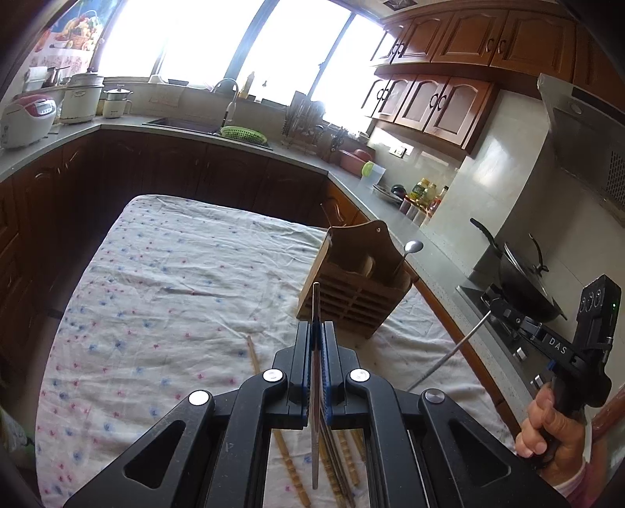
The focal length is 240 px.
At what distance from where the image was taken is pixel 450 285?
2.323ft

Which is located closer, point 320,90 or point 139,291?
point 139,291

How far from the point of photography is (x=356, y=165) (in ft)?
5.761

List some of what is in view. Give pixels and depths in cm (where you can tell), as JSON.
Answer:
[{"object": "speckled cloth", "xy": [156, 274], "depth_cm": 34.9}, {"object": "slatted wooden utensil holder", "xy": [353, 288], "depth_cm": 38.5}, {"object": "thin grey metal utensil", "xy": [316, 391]}]

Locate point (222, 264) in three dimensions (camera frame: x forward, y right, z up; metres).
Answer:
(0.446, -0.182, 0.005)

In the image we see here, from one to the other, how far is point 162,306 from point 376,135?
243.0 centimetres

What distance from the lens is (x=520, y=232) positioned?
2.603 feet

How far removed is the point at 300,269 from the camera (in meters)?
0.548

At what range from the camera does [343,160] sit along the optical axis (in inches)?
73.00

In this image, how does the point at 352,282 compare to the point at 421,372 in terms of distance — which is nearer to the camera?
the point at 352,282

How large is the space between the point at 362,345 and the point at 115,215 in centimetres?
159.7

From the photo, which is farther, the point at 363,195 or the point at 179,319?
the point at 363,195

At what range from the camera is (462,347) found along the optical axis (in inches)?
20.95

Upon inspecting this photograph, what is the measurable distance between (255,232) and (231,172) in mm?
906

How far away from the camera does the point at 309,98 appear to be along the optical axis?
60.32 inches

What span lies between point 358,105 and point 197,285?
2.305 m

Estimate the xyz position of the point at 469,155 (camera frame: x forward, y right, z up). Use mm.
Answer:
(921, 757, 550)

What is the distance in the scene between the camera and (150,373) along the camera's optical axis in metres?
0.225
